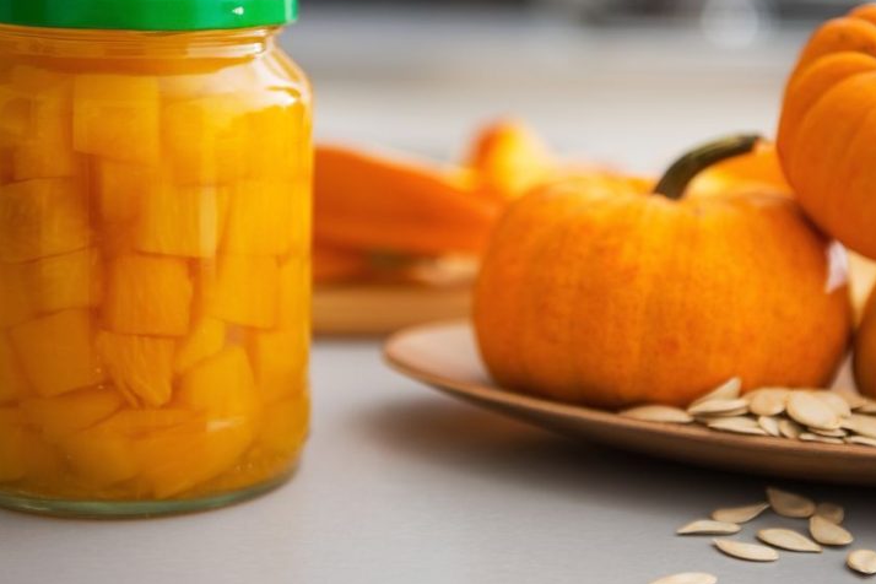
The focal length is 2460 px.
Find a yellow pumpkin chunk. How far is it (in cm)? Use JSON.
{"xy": [39, 217], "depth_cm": 55.0}
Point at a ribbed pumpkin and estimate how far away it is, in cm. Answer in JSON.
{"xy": [660, 290], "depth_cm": 60.3}
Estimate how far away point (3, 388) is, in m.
0.562
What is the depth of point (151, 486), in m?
0.560
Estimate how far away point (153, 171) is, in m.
0.549
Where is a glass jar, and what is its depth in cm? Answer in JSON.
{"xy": [126, 238], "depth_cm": 55.0}
